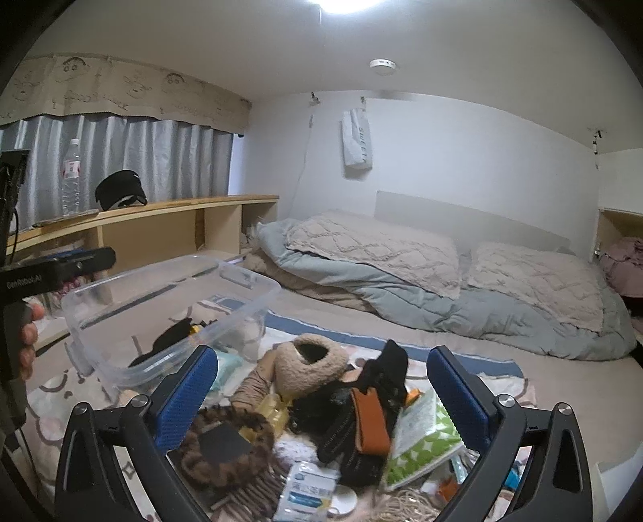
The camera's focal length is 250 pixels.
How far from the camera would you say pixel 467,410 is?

approx. 6.9 centimetres

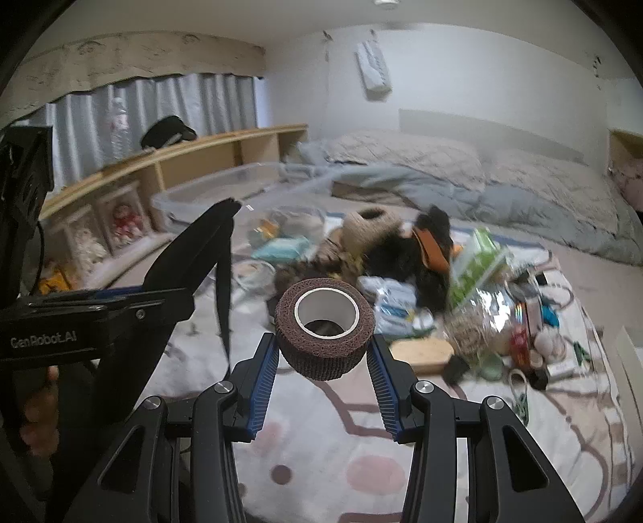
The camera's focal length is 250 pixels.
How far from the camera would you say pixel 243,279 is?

approx. 47.1 centimetres

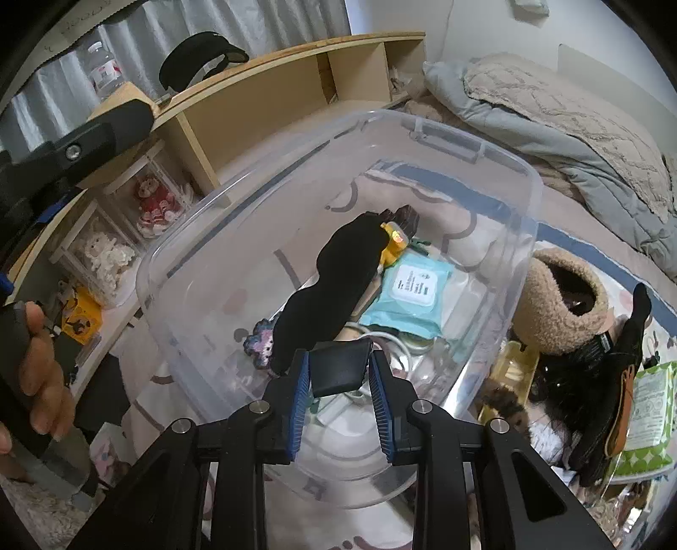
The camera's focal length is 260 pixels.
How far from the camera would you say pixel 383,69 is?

approx. 63.9 centimetres

